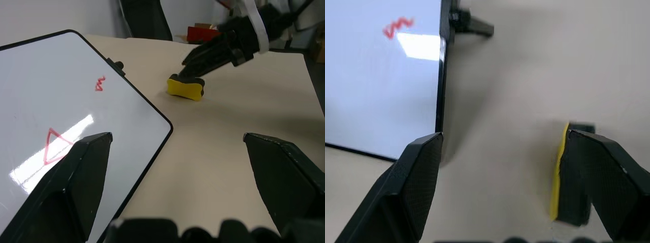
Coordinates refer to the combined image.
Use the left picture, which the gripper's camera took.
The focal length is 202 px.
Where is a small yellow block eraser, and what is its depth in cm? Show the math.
Position in the image: (186, 88)
Edge pixels: (167, 84), (203, 90)
Size in the image = sqrt((203 - 167)^2 + (90 - 84)^2) = 36 px
Physical size: about 6.7 cm
Distance = focal length * physical size / size in the image = 202 * 6.7 / 36 = 37.6 cm
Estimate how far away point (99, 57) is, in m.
0.270
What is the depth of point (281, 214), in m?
0.072
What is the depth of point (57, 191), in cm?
5.7
